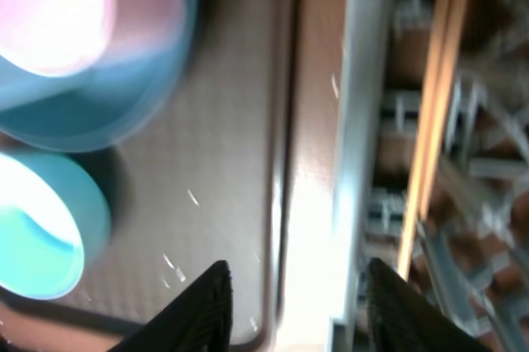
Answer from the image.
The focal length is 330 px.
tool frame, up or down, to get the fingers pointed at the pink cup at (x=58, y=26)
up
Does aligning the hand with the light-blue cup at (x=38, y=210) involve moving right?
nope
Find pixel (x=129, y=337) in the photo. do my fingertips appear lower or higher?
higher
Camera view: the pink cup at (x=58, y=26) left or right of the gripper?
left
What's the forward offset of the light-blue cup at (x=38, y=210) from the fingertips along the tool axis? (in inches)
7.0 in
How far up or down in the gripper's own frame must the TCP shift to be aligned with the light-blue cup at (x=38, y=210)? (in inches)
down by 3.4 in
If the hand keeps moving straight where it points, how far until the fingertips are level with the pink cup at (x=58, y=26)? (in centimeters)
8.3 cm
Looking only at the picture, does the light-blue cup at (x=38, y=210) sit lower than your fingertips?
nope
